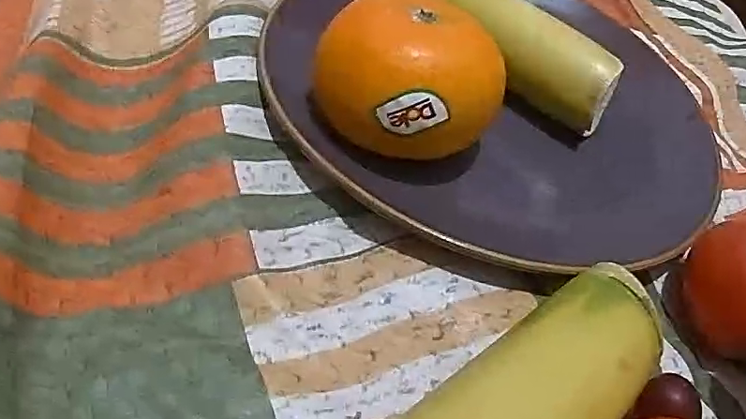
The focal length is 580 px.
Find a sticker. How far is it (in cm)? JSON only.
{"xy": [406, 113], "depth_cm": 16.1}
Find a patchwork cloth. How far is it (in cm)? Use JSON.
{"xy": [5, 245], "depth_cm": 12.1}
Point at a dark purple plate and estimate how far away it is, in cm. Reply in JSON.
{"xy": [542, 198], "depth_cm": 20.1}
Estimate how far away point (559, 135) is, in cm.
22.7
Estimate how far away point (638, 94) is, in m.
0.251
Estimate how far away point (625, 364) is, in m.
0.134
